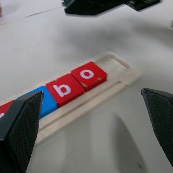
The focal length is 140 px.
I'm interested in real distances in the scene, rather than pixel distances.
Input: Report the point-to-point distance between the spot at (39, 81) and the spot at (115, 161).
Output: ~11.7 cm
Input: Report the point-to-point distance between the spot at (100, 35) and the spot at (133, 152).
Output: ~18.4 cm
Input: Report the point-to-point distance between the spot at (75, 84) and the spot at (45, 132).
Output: ~5.5 cm
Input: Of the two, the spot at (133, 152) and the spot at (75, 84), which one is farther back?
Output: the spot at (75, 84)
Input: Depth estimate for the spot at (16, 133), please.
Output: ~6.2 cm
